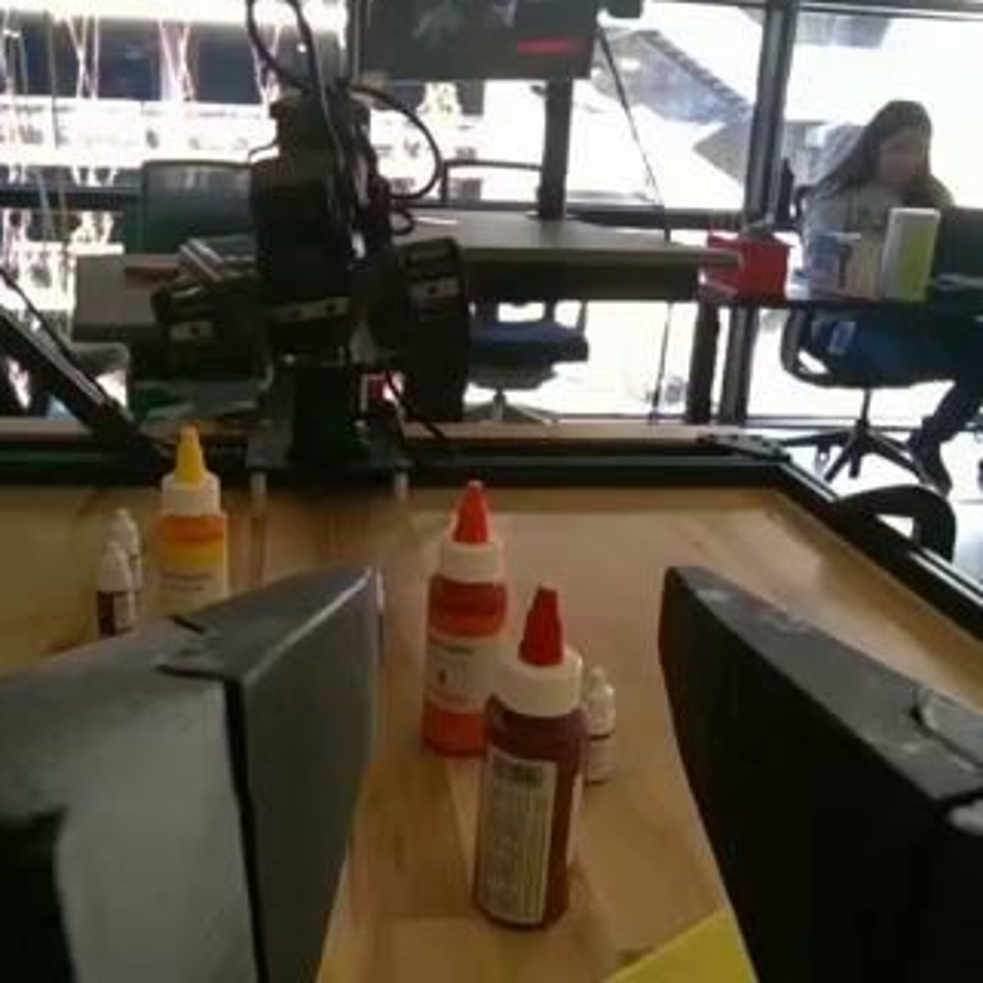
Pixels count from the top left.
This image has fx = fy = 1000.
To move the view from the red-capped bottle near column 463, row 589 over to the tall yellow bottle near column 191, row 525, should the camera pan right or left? left
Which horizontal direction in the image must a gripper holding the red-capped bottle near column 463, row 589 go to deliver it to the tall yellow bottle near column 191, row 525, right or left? left
